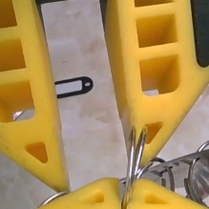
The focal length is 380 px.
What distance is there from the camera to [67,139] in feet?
1.200

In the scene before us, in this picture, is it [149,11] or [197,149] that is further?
[197,149]

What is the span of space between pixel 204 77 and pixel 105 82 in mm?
298

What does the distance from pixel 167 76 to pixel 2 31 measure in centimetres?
4.7

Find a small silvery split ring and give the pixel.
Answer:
(134,160)

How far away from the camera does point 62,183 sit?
10.1 cm

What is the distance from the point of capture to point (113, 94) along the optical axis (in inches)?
15.16

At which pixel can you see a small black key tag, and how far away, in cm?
[71,86], 40.1 cm

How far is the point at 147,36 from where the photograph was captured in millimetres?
104

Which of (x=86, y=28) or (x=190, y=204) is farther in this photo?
(x=86, y=28)

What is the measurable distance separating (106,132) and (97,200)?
0.904 ft

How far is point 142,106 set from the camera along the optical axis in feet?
0.327

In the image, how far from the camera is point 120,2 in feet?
0.313

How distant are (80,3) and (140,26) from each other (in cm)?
40.7

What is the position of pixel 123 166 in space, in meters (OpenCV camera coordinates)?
(0.017, 0.053, 0.336)

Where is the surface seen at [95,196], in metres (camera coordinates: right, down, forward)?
(-0.002, 0.020, 0.085)

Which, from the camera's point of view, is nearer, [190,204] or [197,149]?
[190,204]

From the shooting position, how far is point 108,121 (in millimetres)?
367

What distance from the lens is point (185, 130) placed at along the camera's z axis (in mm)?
343
